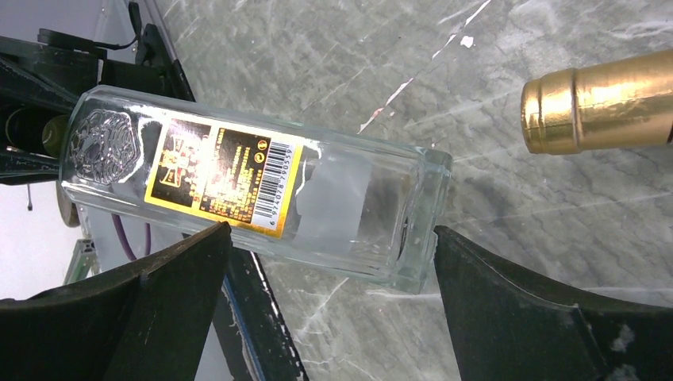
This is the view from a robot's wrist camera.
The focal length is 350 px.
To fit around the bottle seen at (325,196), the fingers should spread 5.9cm.
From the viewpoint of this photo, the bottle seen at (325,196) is 14.2cm away.
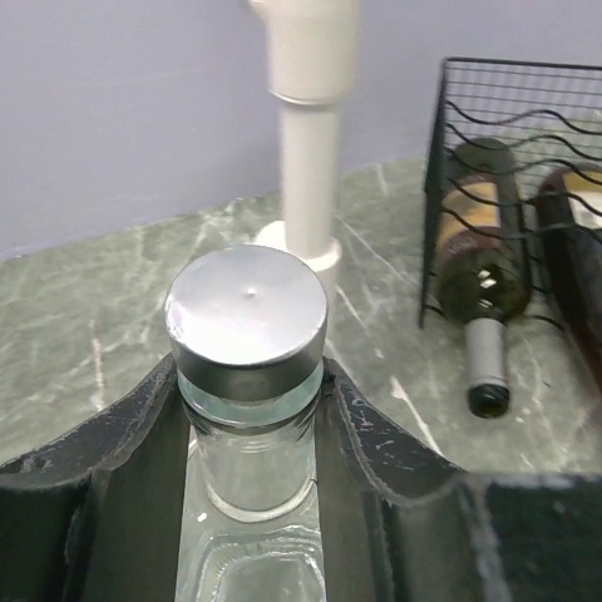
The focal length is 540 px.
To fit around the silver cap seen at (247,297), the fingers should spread 3.1cm.
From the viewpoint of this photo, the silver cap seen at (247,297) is 11.0cm away.
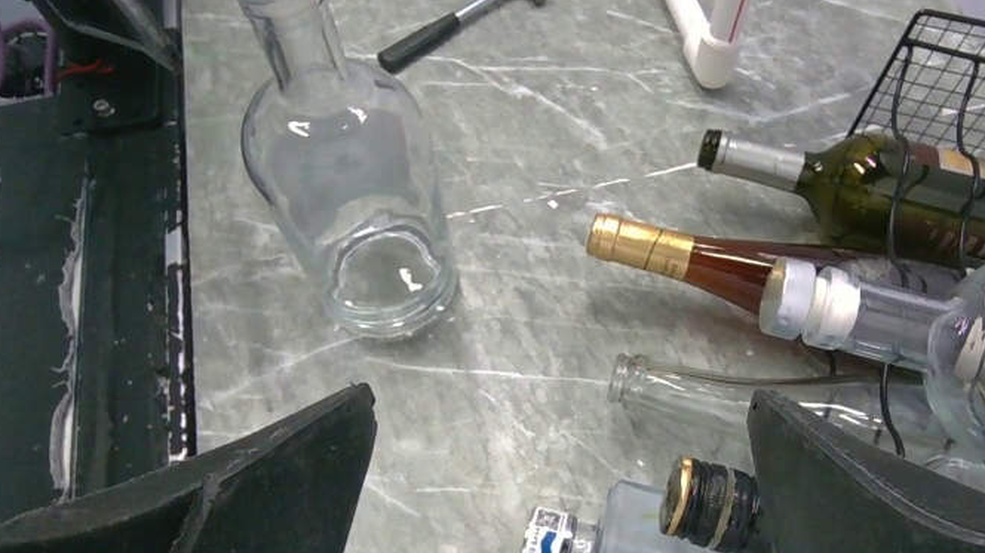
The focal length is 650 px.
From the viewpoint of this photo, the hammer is 53.9cm away.
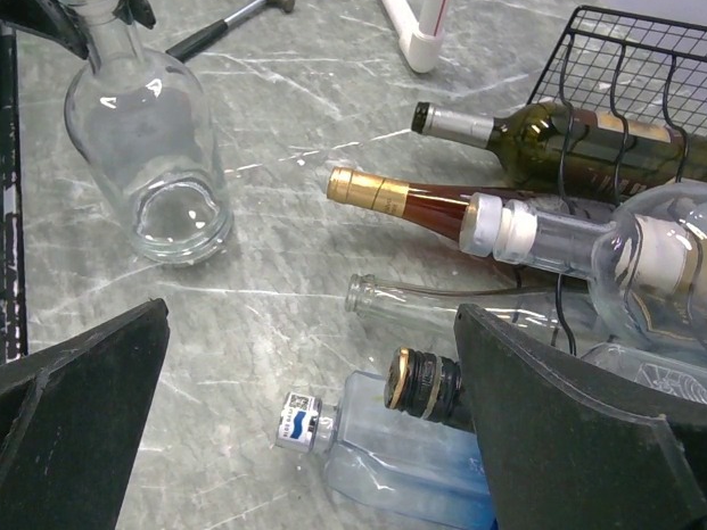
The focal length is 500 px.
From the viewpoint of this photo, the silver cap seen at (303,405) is 29.7cm away.
